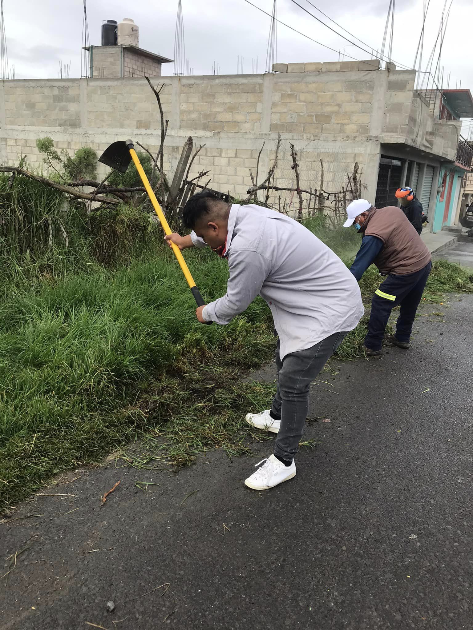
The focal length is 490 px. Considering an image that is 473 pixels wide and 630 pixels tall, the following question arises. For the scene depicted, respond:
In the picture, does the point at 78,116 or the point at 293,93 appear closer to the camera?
the point at 293,93

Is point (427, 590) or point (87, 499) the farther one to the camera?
point (87, 499)

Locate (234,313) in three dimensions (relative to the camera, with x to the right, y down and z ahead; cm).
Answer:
(-1, -1, 258)

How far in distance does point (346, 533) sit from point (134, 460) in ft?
4.17

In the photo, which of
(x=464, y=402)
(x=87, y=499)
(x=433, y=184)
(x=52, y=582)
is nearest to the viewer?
(x=52, y=582)

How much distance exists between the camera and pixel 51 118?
56.2ft

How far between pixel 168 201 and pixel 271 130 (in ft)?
27.9

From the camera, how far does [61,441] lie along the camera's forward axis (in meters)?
2.87

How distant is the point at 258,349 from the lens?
4633mm

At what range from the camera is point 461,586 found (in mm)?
2117

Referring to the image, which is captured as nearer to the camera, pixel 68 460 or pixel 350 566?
pixel 350 566

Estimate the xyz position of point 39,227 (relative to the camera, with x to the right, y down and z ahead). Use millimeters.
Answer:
(-1962, -868, 4832)

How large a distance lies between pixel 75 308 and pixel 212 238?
6.83 ft

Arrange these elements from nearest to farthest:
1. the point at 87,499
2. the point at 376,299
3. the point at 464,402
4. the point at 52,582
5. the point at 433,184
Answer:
the point at 52,582 → the point at 87,499 → the point at 464,402 → the point at 376,299 → the point at 433,184

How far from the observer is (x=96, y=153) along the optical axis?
16406 mm

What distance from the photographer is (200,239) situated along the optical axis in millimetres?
3232

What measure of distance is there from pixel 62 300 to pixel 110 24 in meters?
31.8

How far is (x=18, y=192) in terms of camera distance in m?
4.70

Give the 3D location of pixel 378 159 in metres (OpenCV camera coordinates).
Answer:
(3.66, -4.02, 12.53)

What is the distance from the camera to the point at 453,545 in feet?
7.76

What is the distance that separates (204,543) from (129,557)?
0.35 meters

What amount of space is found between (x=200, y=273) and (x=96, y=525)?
137 inches

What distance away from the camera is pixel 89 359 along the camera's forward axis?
133 inches
